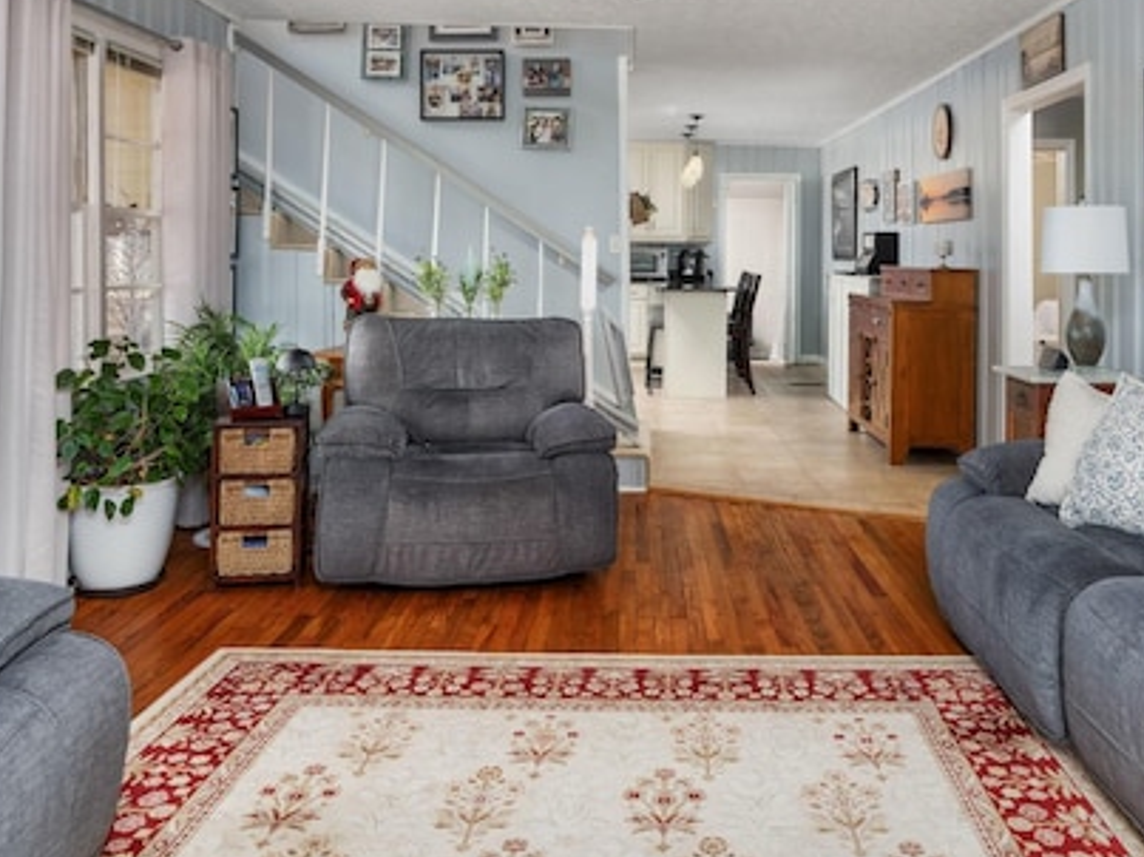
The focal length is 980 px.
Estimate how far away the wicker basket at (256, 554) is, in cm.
353.1
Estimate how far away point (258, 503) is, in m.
3.535
